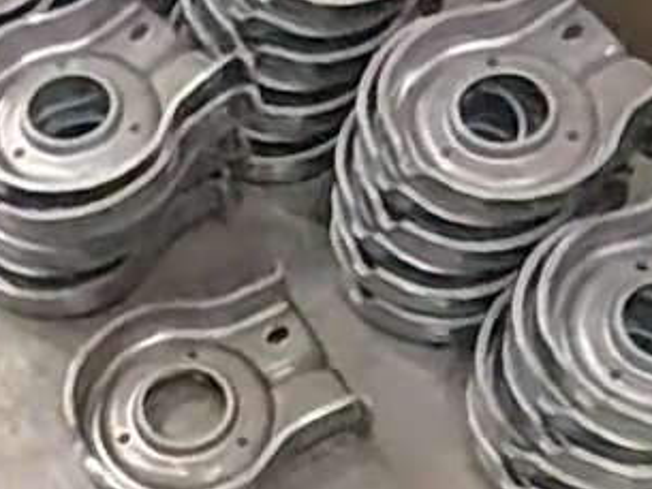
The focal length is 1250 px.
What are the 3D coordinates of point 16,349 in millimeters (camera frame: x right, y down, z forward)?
(-147, 49, 579)

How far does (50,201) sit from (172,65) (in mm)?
103

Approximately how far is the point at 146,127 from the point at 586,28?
206mm

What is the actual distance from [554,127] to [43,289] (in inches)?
9.50

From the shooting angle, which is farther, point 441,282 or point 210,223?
point 210,223

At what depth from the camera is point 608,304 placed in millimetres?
528

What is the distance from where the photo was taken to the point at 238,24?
0.595 meters

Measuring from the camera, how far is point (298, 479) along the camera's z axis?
54.5 centimetres

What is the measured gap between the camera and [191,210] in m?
0.610

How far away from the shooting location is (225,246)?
0.628 metres

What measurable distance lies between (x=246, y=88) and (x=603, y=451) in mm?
219

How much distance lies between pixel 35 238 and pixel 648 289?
263mm

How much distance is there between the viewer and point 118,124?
0.564 meters

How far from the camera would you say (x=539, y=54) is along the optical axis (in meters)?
0.586

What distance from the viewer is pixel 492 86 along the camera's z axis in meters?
0.566

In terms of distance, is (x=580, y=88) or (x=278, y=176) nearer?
(x=580, y=88)

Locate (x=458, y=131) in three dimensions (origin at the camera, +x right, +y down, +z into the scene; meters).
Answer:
(0.057, -0.049, 0.558)

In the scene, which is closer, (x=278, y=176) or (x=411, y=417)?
(x=411, y=417)

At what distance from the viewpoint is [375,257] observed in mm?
578

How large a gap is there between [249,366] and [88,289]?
3.33 inches

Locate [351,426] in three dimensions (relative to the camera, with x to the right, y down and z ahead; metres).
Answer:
(0.011, 0.080, 0.544)
